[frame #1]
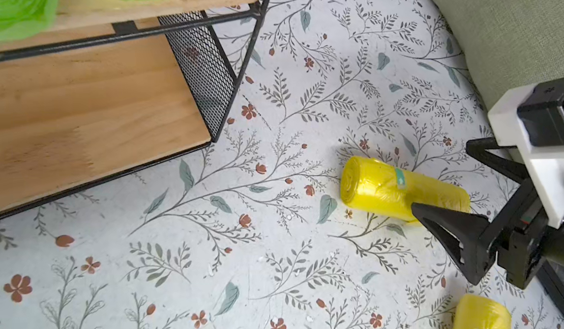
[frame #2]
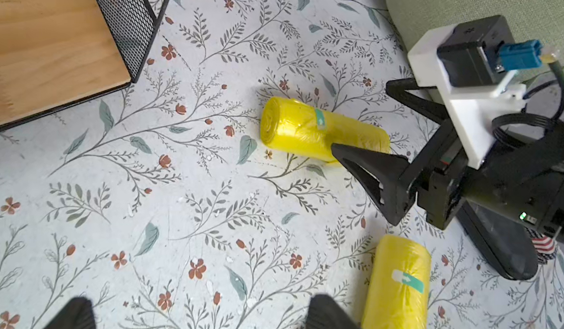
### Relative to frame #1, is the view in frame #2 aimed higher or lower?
lower

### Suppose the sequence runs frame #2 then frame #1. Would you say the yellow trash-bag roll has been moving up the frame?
no

